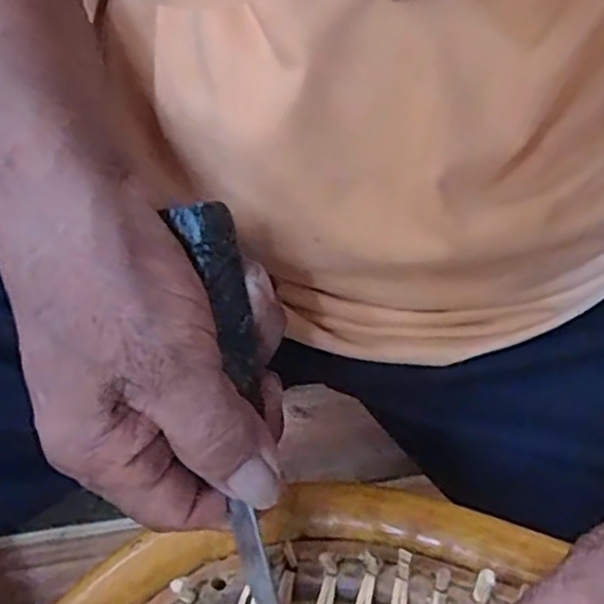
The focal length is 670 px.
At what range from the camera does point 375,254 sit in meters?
0.237

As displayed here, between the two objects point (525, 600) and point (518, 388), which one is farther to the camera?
point (518, 388)

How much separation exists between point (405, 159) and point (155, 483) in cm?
13.0

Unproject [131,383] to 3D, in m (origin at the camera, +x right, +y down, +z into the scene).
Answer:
(-0.046, 0.022, 0.185)

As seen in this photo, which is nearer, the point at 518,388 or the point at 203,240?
the point at 203,240

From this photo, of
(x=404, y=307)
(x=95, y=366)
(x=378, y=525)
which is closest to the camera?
(x=95, y=366)

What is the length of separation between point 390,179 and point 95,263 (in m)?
0.101

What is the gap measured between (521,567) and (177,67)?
0.715 ft

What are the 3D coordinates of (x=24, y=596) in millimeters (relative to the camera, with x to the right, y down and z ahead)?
(-154, 164, 387)

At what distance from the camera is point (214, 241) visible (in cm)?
20.6

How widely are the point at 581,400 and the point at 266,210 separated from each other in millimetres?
169

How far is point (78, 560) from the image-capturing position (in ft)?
1.250

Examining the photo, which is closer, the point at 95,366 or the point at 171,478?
the point at 95,366

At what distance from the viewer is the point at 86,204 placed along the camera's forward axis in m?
0.185

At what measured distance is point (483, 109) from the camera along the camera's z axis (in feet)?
0.727

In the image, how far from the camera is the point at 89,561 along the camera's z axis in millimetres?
382

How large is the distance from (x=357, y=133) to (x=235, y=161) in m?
0.044

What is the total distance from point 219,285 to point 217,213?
0.022 m

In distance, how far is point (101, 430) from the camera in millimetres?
188

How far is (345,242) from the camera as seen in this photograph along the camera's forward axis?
0.775ft

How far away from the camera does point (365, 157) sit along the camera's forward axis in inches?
8.88

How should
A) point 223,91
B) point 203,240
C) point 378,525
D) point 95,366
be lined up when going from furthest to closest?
point 378,525
point 223,91
point 203,240
point 95,366

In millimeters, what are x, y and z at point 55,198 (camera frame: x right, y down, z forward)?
(-67, -28, 186)
